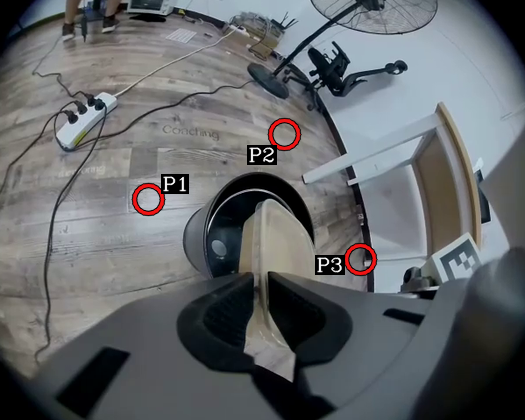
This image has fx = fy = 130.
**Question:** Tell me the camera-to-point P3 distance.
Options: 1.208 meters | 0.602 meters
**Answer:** 1.208 meters

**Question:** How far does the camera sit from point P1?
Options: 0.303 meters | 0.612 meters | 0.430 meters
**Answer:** 0.303 meters

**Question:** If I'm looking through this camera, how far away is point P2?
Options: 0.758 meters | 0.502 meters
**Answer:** 0.758 meters

